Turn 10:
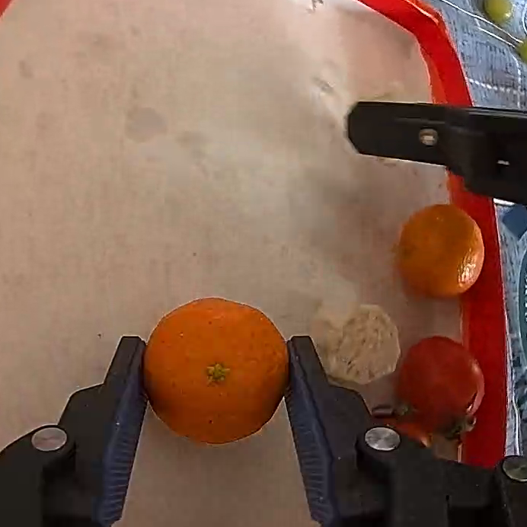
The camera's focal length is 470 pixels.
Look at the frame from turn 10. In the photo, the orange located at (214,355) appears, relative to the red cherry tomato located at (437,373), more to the left.
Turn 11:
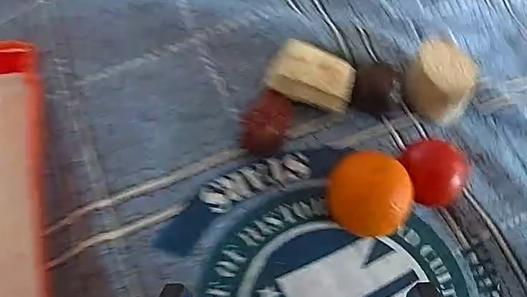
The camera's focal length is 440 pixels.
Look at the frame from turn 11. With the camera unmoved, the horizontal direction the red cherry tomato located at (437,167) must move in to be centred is left.
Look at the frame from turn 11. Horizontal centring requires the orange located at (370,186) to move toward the left.
